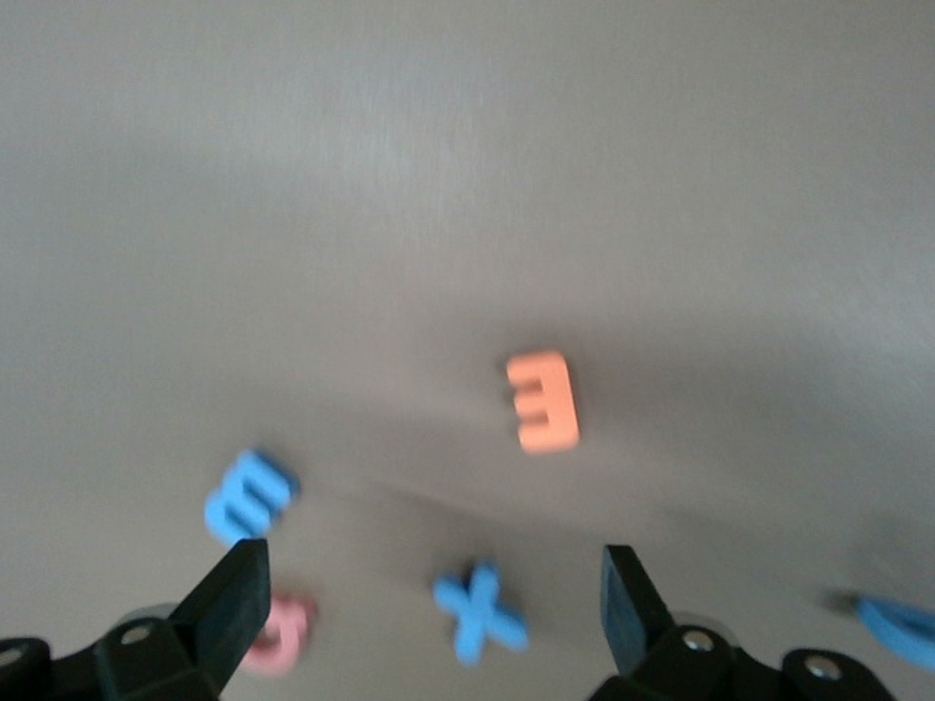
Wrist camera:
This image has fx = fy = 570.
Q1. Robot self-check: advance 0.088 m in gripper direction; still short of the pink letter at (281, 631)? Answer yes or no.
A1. no

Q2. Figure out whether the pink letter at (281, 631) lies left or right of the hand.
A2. left

